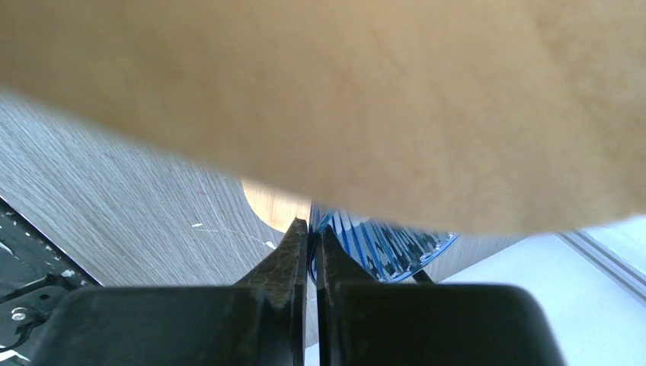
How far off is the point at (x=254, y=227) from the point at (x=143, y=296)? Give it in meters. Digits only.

0.293

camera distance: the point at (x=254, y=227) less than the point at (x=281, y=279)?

Nope.

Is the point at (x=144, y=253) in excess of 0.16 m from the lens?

Yep.

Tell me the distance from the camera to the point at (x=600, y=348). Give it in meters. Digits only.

0.519

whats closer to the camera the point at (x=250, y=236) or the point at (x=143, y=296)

point at (x=143, y=296)

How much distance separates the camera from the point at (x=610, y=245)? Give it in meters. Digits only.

0.614

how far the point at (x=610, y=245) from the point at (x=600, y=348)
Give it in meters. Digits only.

0.203

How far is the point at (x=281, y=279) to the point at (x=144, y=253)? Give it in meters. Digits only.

0.253

